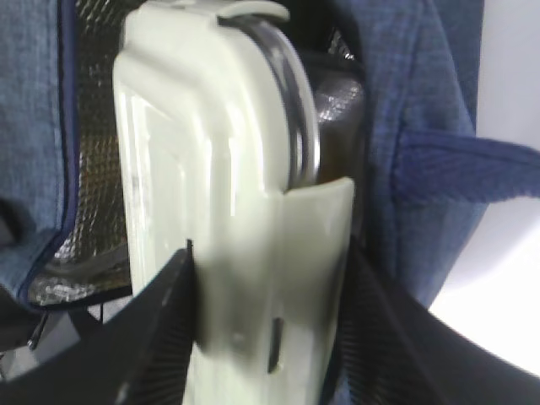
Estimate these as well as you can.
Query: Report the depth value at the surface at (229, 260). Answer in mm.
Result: 99 mm
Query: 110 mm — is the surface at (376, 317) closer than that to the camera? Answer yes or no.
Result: yes
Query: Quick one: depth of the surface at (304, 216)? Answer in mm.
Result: 94 mm
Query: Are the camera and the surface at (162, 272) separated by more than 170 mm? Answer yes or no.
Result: no
